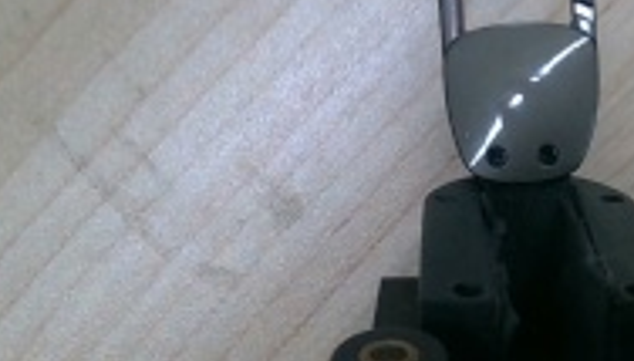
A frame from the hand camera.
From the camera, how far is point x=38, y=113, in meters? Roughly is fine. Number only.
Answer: 0.13
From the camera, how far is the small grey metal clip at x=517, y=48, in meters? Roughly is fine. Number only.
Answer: 0.08
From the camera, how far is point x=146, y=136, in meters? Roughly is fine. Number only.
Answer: 0.13
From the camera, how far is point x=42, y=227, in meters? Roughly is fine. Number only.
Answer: 0.14
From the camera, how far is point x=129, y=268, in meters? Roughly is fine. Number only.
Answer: 0.13
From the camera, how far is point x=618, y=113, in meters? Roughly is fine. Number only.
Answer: 0.11
